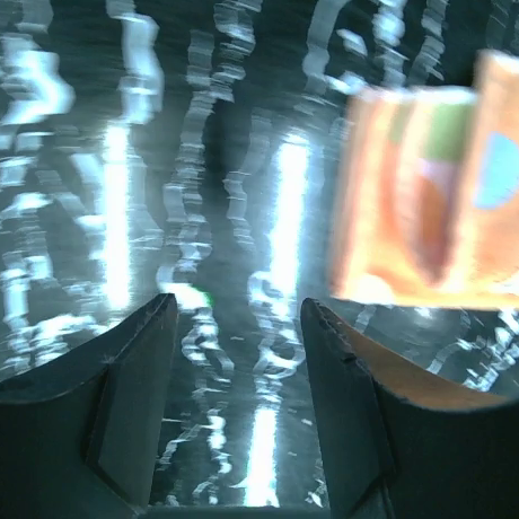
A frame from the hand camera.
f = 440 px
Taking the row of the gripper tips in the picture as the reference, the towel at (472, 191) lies above it.
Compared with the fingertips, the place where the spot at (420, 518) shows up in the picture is lower.
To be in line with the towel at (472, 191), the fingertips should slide 12 centimetres to the right.
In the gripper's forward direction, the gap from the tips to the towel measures 10 centimetres.
